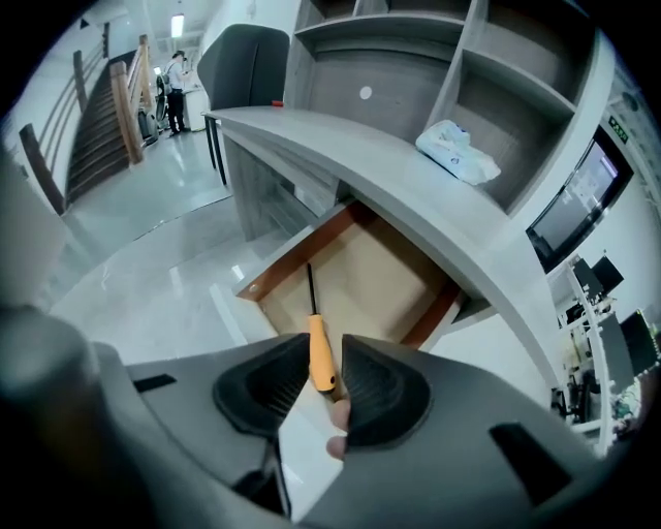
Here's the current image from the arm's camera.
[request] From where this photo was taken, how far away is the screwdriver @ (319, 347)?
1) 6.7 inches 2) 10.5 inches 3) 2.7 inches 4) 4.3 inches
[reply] 1
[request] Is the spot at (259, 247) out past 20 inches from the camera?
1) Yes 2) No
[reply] 1
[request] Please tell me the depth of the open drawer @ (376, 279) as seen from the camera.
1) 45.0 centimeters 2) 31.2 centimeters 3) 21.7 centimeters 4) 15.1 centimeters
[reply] 3
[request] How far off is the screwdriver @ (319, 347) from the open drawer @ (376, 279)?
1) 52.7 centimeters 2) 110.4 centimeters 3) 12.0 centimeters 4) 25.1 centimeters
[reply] 3
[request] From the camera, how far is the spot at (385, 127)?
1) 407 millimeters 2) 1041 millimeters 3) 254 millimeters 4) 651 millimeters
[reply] 1
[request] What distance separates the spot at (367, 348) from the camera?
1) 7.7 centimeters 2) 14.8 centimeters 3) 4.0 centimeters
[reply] 1
